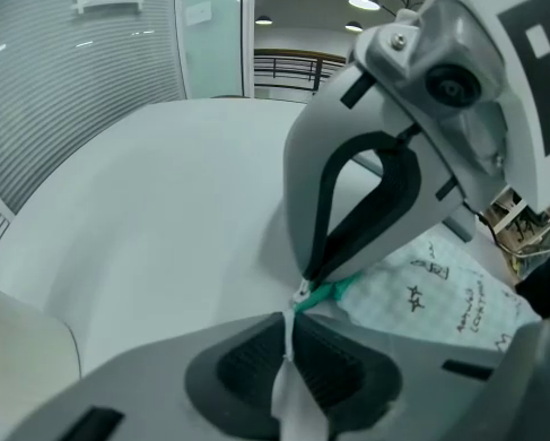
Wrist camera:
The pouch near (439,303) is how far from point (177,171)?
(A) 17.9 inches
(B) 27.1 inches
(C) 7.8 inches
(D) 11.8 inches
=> (D) 11.8 inches
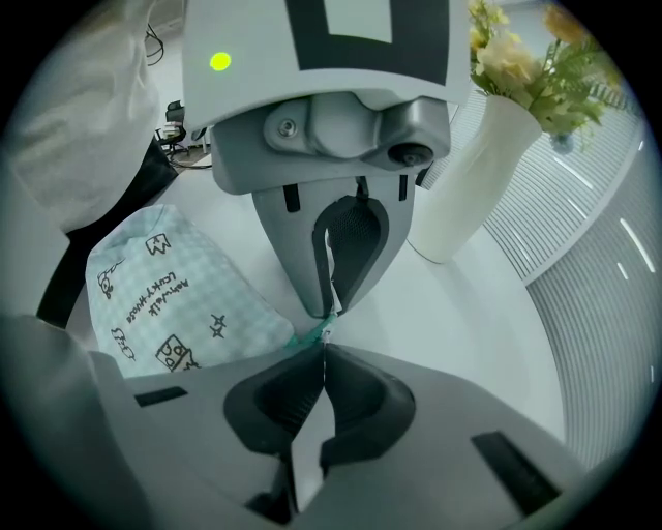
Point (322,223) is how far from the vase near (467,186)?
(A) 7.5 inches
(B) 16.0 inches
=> (A) 7.5 inches
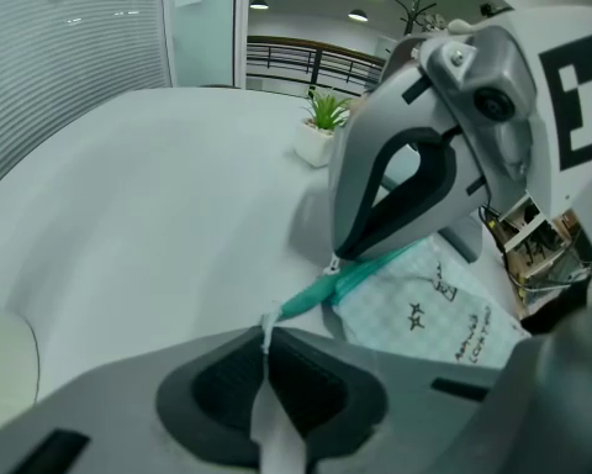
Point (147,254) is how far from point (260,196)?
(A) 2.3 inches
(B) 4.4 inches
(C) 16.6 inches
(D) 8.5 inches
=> (B) 4.4 inches
